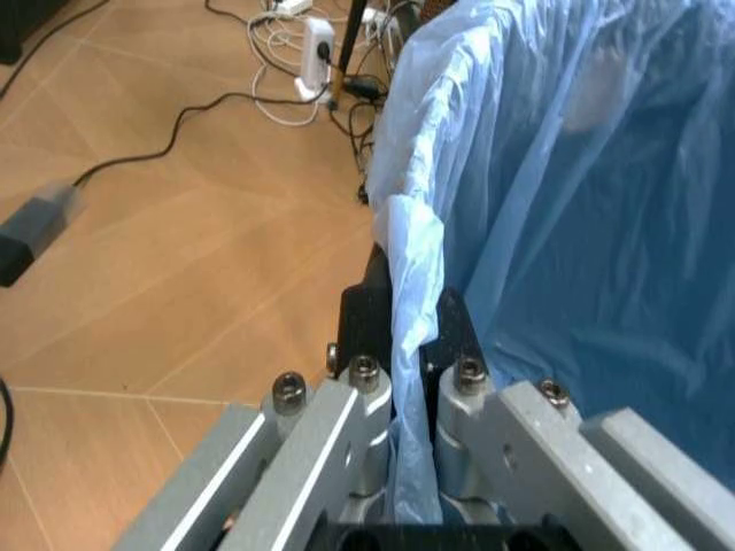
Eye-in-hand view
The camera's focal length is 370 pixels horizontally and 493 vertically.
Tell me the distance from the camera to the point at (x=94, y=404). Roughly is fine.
Around 50 centimetres.
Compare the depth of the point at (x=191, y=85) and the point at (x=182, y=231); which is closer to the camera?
The point at (x=182, y=231).
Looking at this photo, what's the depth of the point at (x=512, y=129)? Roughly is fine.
Around 17 centimetres.
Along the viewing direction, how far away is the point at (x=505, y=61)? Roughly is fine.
Around 15 centimetres.
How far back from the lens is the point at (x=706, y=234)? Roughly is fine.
Around 17 centimetres.
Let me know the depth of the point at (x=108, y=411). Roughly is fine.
Around 50 centimetres.
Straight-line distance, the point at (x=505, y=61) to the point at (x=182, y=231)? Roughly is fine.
Around 69 centimetres.
